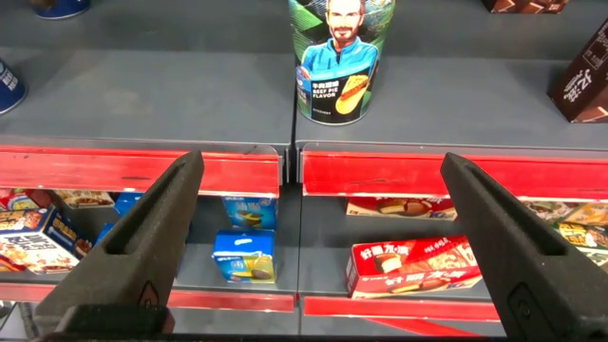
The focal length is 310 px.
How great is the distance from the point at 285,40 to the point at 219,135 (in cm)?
16.7

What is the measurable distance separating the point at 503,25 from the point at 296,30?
1.005 ft

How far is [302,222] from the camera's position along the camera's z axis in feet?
2.158

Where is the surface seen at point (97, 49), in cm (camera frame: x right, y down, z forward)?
(-23.2, -13.7, 35.4)

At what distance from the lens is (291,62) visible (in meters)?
0.349

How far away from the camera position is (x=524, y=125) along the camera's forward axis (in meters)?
0.280

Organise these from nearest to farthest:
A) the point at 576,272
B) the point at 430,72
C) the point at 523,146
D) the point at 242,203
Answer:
1. the point at 576,272
2. the point at 523,146
3. the point at 430,72
4. the point at 242,203

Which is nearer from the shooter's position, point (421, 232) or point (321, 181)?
point (321, 181)

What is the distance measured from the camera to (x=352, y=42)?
0.233 meters

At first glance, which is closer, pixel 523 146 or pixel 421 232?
pixel 523 146

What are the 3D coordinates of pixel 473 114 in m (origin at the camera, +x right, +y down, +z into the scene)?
(0.162, -0.053, 0.292)

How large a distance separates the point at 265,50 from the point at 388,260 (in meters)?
0.367

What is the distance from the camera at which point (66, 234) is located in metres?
0.536

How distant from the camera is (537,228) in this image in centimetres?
8.4

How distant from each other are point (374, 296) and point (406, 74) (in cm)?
40.2

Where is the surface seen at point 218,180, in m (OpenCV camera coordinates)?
(-0.075, 0.009, 0.280)

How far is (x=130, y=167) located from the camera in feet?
0.891

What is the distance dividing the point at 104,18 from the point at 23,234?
0.355 meters

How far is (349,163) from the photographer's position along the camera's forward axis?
274 millimetres

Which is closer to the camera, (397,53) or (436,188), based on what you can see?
(436,188)

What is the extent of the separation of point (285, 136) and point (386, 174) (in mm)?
96

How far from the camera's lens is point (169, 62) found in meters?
0.343

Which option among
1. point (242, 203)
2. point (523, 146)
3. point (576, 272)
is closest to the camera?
point (576, 272)
